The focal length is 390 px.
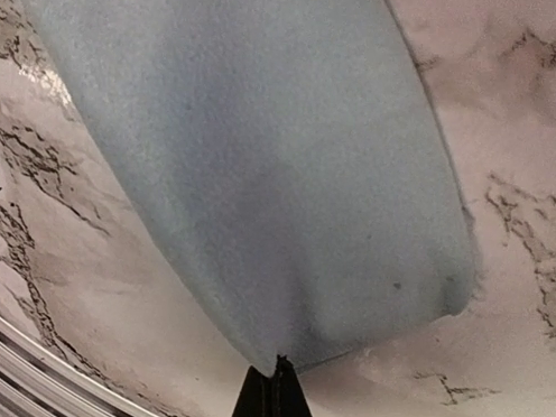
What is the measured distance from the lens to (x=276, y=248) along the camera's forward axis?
8.6cm

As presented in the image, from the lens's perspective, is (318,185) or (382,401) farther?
(382,401)

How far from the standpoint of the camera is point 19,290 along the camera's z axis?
0.103m

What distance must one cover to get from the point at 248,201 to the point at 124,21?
0.153ft

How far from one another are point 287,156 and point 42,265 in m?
0.078

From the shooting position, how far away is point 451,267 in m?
0.086

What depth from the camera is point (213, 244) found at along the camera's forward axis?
0.283 feet

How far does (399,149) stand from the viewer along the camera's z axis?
3.01 inches

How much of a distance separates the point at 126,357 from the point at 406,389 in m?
0.085

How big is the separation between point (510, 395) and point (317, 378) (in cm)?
6.7

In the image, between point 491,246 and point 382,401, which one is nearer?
point 491,246

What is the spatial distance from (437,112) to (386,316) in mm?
50

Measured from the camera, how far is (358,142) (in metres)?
0.076

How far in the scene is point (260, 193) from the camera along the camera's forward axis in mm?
81

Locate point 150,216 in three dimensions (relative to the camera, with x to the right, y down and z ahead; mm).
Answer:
(-29, 2, 87)

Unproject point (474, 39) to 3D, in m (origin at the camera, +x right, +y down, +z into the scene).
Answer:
(0.041, -0.034, 0.068)

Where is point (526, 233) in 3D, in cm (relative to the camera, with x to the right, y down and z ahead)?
(6.1, 0.7, 8.2)

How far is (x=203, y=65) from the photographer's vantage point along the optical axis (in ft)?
0.238

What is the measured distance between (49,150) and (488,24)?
106 millimetres

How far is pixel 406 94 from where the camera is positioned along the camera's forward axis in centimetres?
7.2

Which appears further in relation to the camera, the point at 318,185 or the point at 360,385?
the point at 360,385
